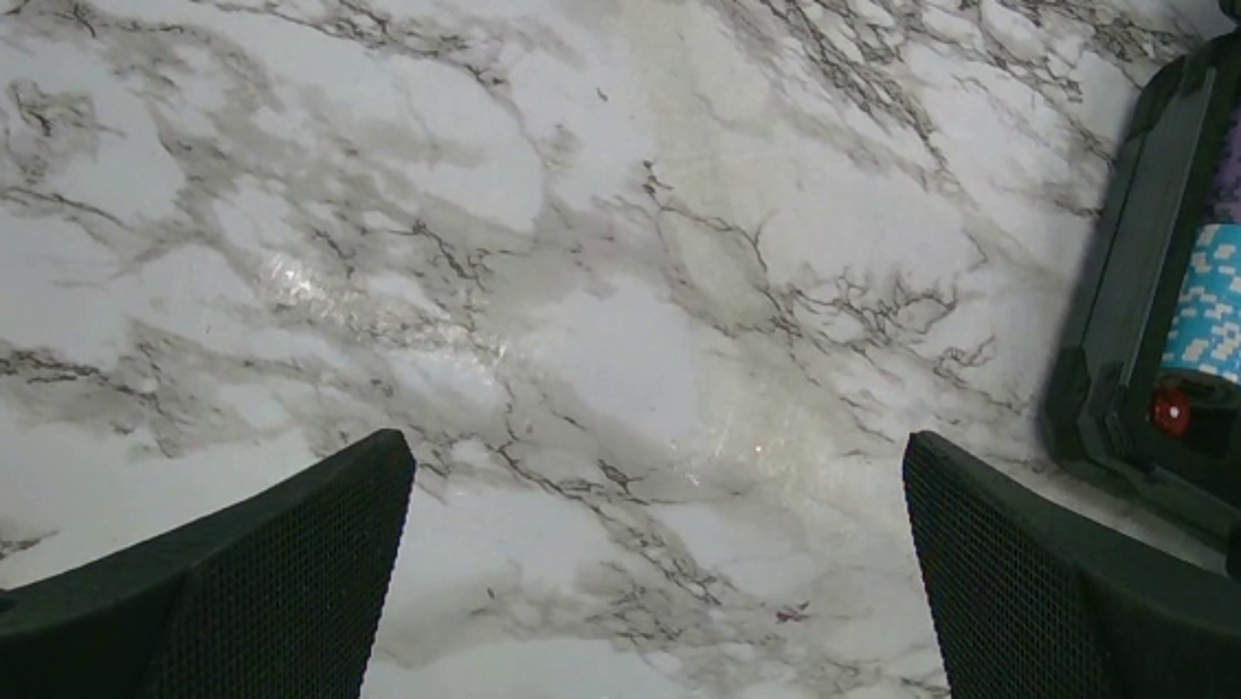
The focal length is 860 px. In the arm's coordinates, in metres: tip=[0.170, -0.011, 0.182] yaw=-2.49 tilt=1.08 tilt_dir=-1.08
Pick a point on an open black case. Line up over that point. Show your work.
Open black case: pixel (1110, 322)
Going straight down, the gripper lands at: (533, 478)
Offset right in the image ≈ 0.233 m
Offset up in the image ≈ 0.065 m
Image right, in the arm's axes = (cos(yaw), sin(yaw)) = (cos(-2.49), sin(-2.49)) = (-0.795, -0.606)
Image up, in the arm's axes = (-sin(yaw), cos(yaw)) = (0.606, -0.795)
Move = offset right · image right + offset up · image up = 0.233 · (-0.795, -0.606) + 0.065 · (0.606, -0.795) = (-0.146, -0.193) m
New position = tip + move = (0.170, -0.011) + (-0.146, -0.193) = (0.024, -0.204) m
Length of the move = √((-0.146)² + (-0.193)²) = 0.242 m
Lined up before moving (within 0.02 m)? 0.242 ≥ 0.02, so no
